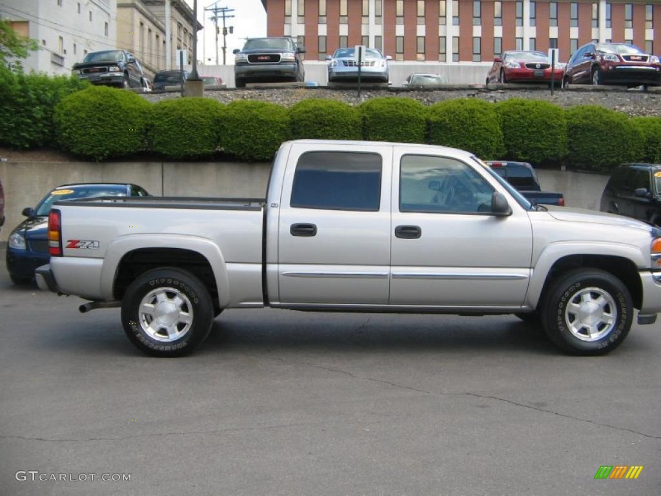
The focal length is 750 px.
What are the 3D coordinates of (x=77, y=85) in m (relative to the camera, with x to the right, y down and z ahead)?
(-6.85, -4.39, 20.25)

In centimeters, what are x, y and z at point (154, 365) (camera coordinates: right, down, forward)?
(-159, 106, 677)

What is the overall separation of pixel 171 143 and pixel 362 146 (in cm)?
1262

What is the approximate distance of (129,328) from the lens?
6.87m

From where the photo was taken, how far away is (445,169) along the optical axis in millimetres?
7051

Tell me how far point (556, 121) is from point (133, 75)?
16893 mm

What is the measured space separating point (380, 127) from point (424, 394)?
1362 cm

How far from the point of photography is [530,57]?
26.7 metres

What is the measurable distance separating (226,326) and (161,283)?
1811 mm

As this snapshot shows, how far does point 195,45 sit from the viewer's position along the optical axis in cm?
2736

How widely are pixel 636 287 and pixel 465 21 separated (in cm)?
7425

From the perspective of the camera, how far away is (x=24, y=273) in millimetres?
11203

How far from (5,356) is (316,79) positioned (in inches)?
1897

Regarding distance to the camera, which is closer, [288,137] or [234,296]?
[234,296]

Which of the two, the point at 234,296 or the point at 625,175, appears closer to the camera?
the point at 234,296

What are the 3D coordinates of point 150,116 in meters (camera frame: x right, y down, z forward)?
(-4.53, -3.31, 18.89)

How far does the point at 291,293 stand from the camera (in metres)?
6.86

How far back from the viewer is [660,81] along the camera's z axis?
2442 cm

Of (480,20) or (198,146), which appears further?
(480,20)

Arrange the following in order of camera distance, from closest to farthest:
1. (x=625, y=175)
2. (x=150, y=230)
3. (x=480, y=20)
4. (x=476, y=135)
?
(x=150, y=230) → (x=625, y=175) → (x=476, y=135) → (x=480, y=20)

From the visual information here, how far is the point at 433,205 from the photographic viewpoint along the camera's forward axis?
696 cm

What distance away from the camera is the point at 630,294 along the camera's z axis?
716cm

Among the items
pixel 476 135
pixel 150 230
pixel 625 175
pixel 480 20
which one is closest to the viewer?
pixel 150 230
